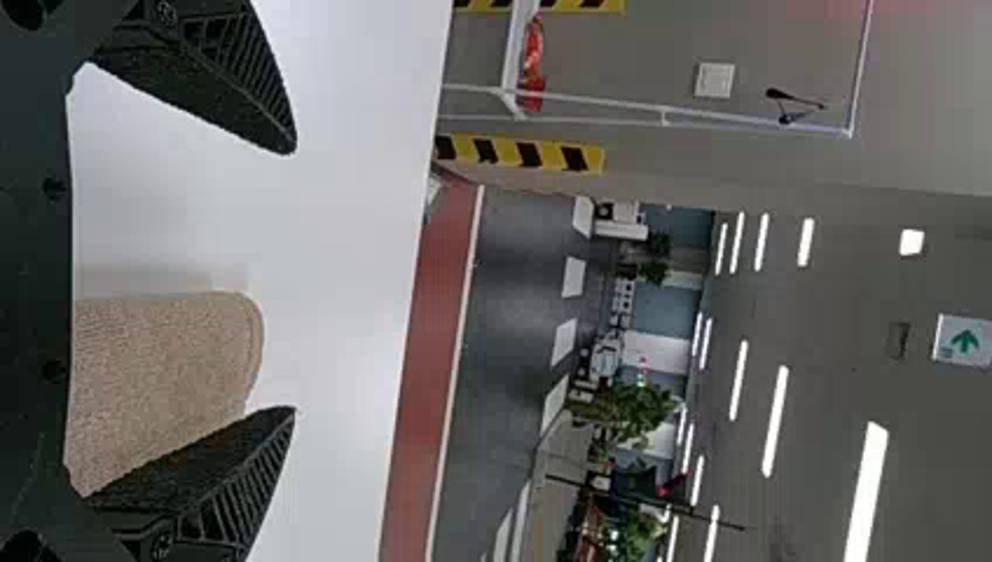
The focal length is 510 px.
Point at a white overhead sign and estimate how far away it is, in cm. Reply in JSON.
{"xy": [962, 345], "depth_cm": 238.7}
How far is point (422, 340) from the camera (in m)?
2.722
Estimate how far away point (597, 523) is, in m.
11.637
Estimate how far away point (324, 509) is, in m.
0.430
